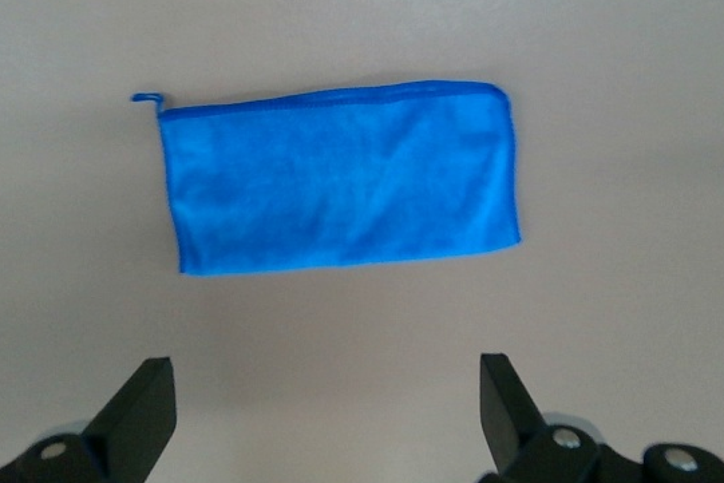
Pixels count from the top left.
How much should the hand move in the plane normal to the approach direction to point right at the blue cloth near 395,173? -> It's 4.1 cm right and 3.1 cm up in the gripper's frame.
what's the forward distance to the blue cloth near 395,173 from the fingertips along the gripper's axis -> Roughly 27.2 cm.
